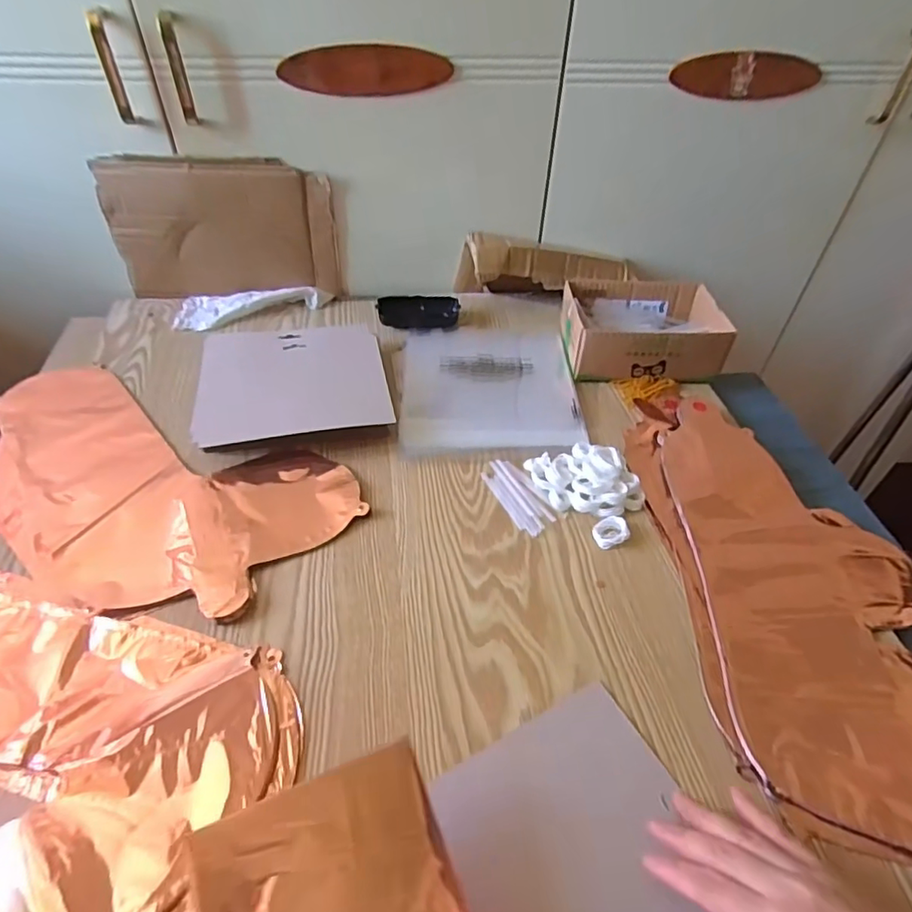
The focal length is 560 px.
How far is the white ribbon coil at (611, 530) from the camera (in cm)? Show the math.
Opposite edges: (593, 539), (627, 525)
Physical size: about 3.4 cm
Size in the image = sqrt((627 - 593)^2 + (539 - 525)^2) = 37 px
Distance = focal length * physical size / size in the image = 560 * 3.4 / 37 = 51.5 cm
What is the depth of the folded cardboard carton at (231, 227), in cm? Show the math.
Opposite edges: (106, 225), (335, 223)
Physical size: about 29.4 cm
Size in the image = sqrt((335 - 106)^2 + (225 - 223)^2) = 229 px
Distance = focal length * physical size / size in the image = 560 * 29.4 / 229 = 71.9 cm
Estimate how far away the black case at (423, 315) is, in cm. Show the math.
Opposite edges: (376, 308), (460, 308)
Physical size: about 11.4 cm
Size in the image = 460 - 376 = 84 px
Distance = focal length * physical size / size in the image = 560 * 11.4 / 84 = 76.0 cm
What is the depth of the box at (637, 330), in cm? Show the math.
Opposite edges: (560, 330), (736, 331)
Physical size: about 21.9 cm
Size in the image = sqrt((736 - 560)^2 + (331 - 330)^2) = 176 px
Distance = focal length * physical size / size in the image = 560 * 21.9 / 176 = 69.7 cm
